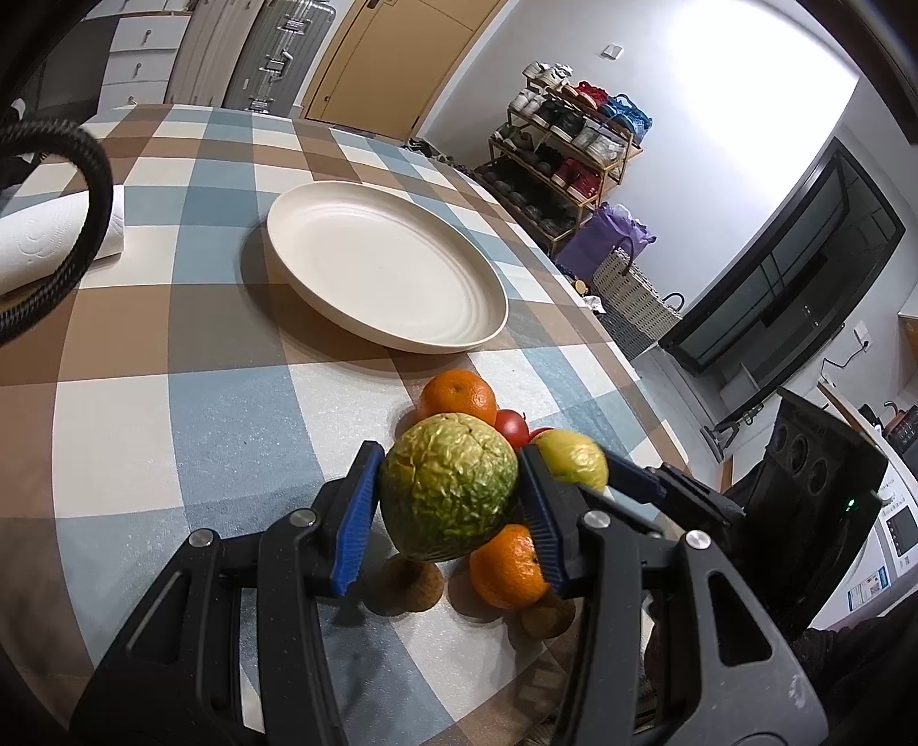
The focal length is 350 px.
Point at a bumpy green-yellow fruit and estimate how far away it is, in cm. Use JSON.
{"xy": [449, 486], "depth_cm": 9.4}
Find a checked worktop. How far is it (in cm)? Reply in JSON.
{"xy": [172, 402], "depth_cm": 12.3}
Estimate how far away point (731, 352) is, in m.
2.672
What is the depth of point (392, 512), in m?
0.097
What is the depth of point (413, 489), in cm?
9.5
